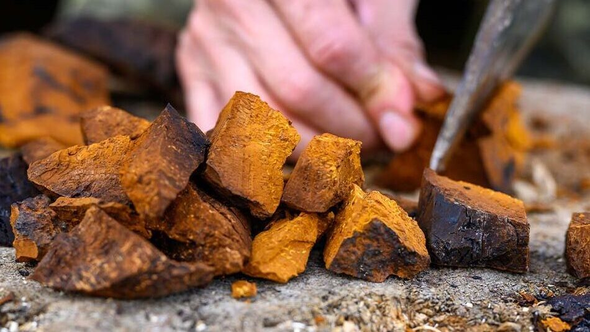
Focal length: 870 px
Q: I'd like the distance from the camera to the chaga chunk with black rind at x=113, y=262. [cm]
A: The chaga chunk with black rind at x=113, y=262 appears at a camera distance of 24.8 centimetres.
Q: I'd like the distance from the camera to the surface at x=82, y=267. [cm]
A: The surface at x=82, y=267 appears at a camera distance of 25.2 centimetres.
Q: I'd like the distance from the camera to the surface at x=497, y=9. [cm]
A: The surface at x=497, y=9 appears at a camera distance of 36.1 centimetres.
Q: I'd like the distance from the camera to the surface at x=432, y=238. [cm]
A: The surface at x=432, y=238 appears at a camera distance of 27.6 centimetres.
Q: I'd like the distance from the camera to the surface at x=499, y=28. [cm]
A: The surface at x=499, y=28 appears at a camera distance of 35.6 centimetres.
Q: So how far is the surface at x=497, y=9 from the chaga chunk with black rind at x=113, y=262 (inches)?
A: The 3D distance between the surface at x=497, y=9 and the chaga chunk with black rind at x=113, y=262 comes to 7.8 inches.
